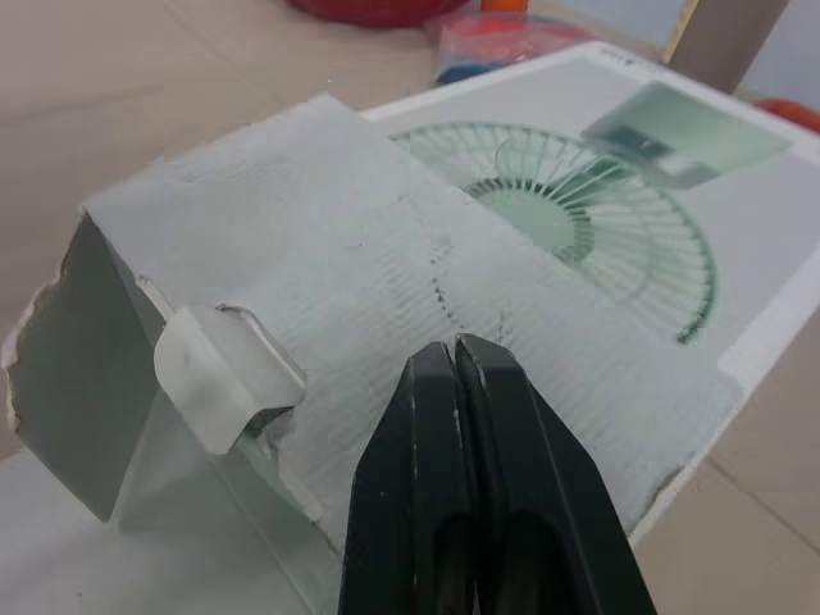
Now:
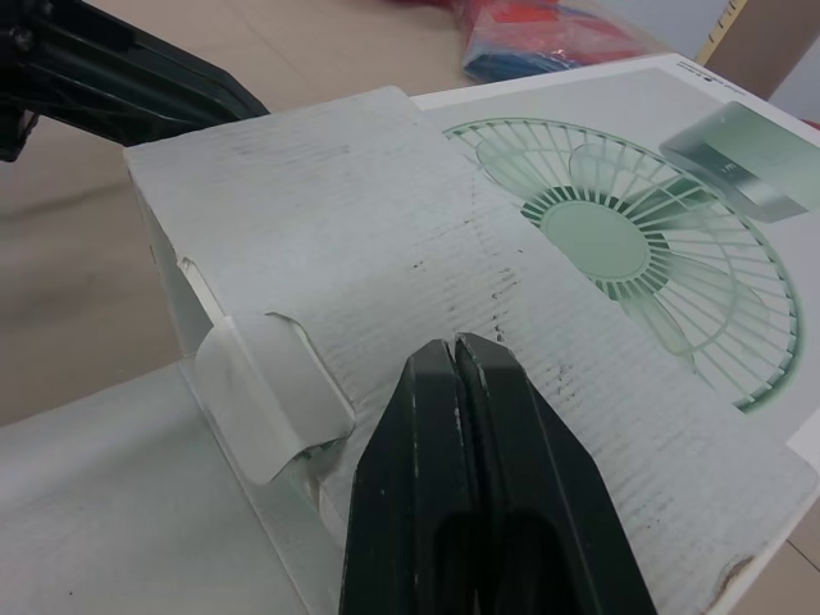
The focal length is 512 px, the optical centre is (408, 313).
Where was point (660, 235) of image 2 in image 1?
[583, 211]
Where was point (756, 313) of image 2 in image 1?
[672, 268]
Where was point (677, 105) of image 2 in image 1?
[598, 97]
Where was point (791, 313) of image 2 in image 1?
[705, 267]
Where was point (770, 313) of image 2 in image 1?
[686, 268]
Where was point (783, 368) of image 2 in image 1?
[700, 314]
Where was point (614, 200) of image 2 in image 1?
[539, 185]
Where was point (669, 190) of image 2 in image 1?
[590, 171]
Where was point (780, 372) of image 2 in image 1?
[698, 317]
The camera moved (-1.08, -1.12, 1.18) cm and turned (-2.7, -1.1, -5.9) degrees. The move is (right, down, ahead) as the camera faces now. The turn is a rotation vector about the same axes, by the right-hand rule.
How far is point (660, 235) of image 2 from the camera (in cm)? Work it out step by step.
In image 1: (583, 211)
Lens distortion: small
Without the rotation = (583, 211) rotated by (2.7, 1.1, 5.9) degrees = (607, 204)
Shift in x = 607 - 660 = -53 px
Pixels from centre = 607 - 408 = 199 px
Depth = (focal length * move right - pixels from centre * move ahead) / shift = (512 * (-1.08) - 199 * 1.18) / (-53) = (-552.96 - 234.82) / (-53) = -787.78 / (-53) = 14.9 cm
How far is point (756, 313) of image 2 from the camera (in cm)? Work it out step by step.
In image 1: (672, 268)
Lens distortion: small
Without the rotation = (672, 268) rotated by (2.7, 1.1, 5.9) degrees = (690, 271)
Shift in x = 690 - 756 = -66 px
Pixels from centre = 690 - 408 = 282 px
Depth = (focal length * move right - pixels from centre * move ahead) / shift = (512 * (-1.08) - 282 * 1.18) / (-66) = (-552.96 - 332.76) / (-66) = -885.72 / (-66) = 13.4 cm
